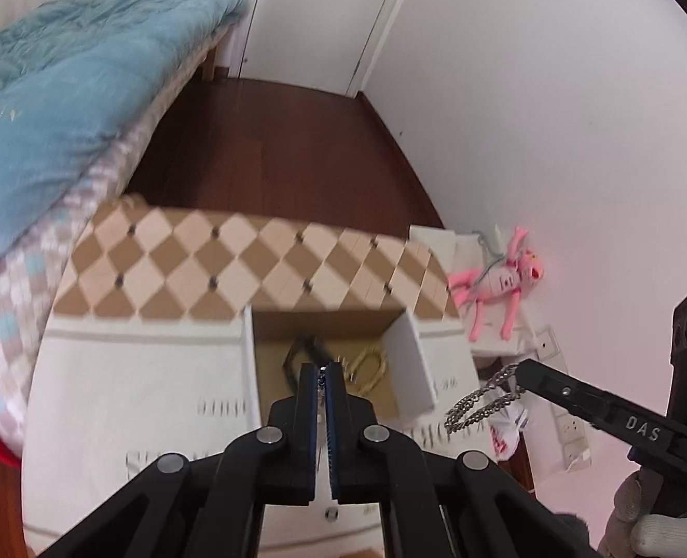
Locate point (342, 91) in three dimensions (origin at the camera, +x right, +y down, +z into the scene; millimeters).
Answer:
(15, -1390, 2071)

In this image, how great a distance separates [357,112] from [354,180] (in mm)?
883

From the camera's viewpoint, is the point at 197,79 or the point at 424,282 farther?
the point at 197,79

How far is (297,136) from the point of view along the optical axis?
1.509m

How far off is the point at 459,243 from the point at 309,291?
2.430 feet

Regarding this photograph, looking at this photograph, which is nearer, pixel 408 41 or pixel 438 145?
pixel 438 145

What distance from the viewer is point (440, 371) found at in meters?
0.409

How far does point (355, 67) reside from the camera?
1.909 metres

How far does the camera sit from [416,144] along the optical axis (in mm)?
1486

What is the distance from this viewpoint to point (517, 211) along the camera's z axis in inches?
36.44

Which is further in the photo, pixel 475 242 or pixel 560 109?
pixel 475 242

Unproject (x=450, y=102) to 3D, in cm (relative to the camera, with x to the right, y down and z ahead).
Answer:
(49.0, -78.1, 120.7)

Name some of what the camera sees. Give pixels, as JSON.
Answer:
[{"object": "thick silver chain", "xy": [481, 405]}]

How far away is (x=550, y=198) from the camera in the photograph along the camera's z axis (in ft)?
2.618

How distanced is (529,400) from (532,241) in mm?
493

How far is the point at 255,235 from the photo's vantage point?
431 mm

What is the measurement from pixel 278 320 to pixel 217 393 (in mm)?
100

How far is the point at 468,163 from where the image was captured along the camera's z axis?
1141 millimetres
